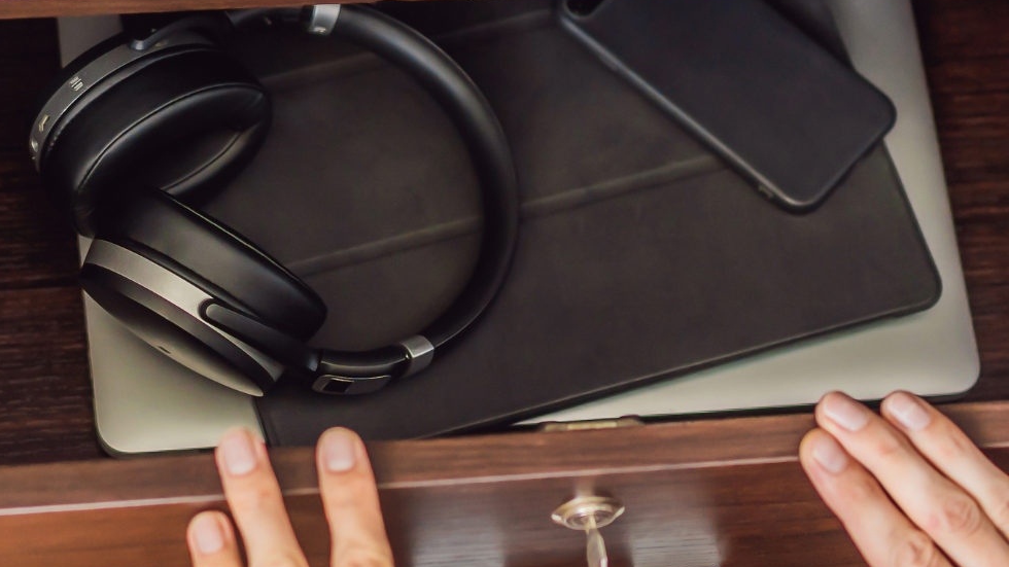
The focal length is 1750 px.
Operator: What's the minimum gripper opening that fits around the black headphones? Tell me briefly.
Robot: About 0.175 m, judging by the image.
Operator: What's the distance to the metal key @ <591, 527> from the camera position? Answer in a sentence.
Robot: I'd estimate 0.582 m.
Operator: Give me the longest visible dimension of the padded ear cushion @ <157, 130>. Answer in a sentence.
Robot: I'd put the padded ear cushion @ <157, 130> at 0.084 m.
